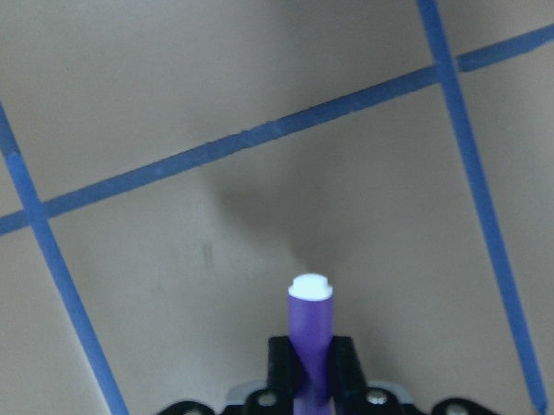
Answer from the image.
1. Could you estimate how far the spot at (x=495, y=28) is from the camera, in centimeters?
approximately 22.7 cm
2. Depth to the spot at (x=250, y=241), please. Give it in centimeters.
approximately 24.0 cm
3. Estimate depth: the spot at (x=66, y=252). Give it in centimeters.
approximately 24.1 cm
4. Estimate how far from the lens the spot at (x=343, y=203) is. Give it in centimeters.
approximately 23.8 cm
5. If I'm looking through this camera, how far away is the spot at (x=167, y=63), in centimeters?
approximately 22.9 cm
6. At what distance from the camera does the spot at (x=439, y=160) appear, in centimeters?
approximately 23.5 cm
